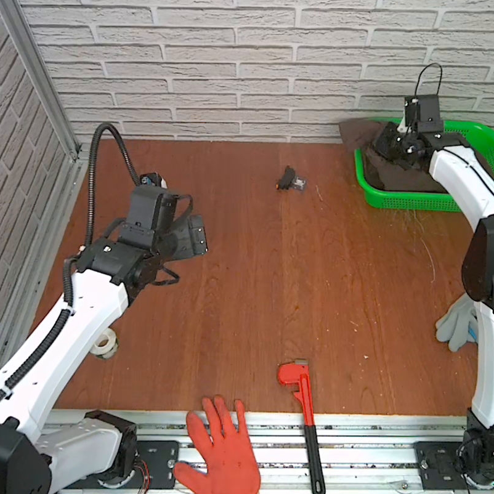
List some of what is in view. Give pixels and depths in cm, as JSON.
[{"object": "small black metal object", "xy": [289, 180], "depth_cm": 114.7}]
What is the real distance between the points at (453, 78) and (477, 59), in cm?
6.7
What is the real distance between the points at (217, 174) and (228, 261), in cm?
26.6
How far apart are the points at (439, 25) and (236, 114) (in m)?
0.54
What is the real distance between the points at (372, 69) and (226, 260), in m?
0.58
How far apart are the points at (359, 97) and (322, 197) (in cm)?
28.0
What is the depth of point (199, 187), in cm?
116.0
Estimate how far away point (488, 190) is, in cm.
65.9
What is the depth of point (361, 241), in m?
1.05
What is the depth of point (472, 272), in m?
0.64
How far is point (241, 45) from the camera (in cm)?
103.8
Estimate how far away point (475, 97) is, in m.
1.16
